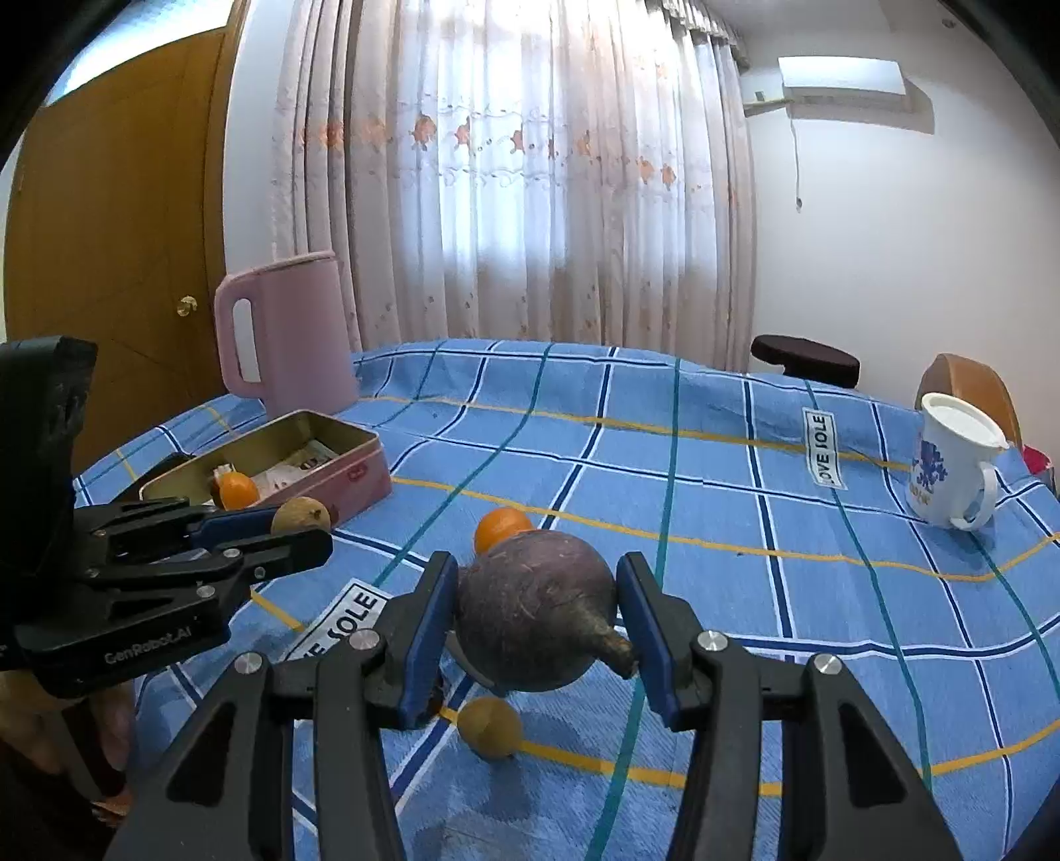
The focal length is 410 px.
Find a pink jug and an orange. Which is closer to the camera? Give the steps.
Pink jug: at (296, 300), depth ≈ 41.1 cm
Orange: at (498, 524), depth ≈ 23.0 cm
Compare the depths: 23.0 < 41.1
Answer: orange
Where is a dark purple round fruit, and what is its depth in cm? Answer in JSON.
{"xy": [538, 599], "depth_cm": 9.9}
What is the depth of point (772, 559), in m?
0.224
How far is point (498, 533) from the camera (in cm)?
22.5
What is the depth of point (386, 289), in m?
1.023
